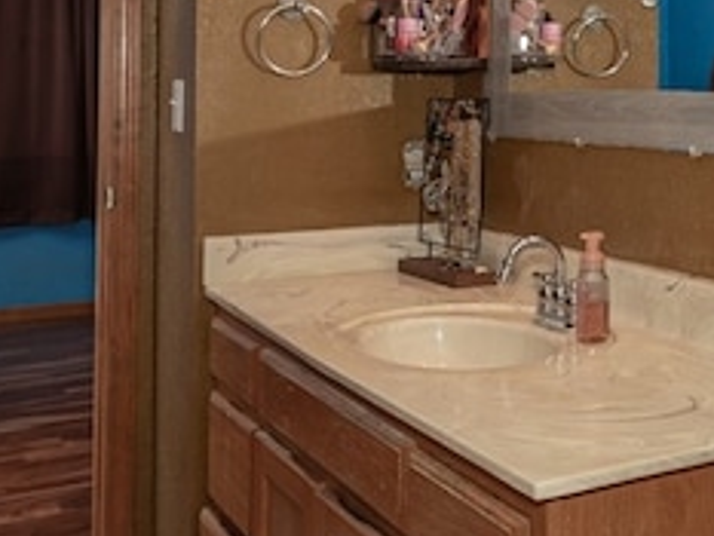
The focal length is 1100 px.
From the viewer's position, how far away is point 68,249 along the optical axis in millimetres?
6437

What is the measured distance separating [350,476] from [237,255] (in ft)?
3.01

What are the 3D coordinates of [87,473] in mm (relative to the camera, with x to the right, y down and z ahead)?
(-881, 680, 3897)

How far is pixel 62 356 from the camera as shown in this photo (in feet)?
18.3

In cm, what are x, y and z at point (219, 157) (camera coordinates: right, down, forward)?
(-30, -25, 248)

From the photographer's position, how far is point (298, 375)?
1.92 metres

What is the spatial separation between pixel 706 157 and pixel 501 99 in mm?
712

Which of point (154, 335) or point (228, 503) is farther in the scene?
point (154, 335)

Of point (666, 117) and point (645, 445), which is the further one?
point (666, 117)

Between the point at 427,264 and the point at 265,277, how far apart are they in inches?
14.7

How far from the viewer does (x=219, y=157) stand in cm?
248

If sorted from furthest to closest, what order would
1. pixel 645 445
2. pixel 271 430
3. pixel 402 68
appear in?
1. pixel 402 68
2. pixel 271 430
3. pixel 645 445

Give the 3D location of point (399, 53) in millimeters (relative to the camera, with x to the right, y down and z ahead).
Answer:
(97, -474, 2414)

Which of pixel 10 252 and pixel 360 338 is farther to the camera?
pixel 10 252

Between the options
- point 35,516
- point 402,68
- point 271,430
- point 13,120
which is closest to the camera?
point 271,430

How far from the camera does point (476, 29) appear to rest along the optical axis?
2.45 m

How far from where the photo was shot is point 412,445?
4.92 feet

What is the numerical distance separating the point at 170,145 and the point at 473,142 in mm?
737

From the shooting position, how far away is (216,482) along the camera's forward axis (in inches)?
93.6

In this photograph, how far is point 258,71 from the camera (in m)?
2.49

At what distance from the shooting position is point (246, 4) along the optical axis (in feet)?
8.08

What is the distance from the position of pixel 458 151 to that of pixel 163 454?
1.03m

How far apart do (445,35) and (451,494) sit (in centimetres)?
133
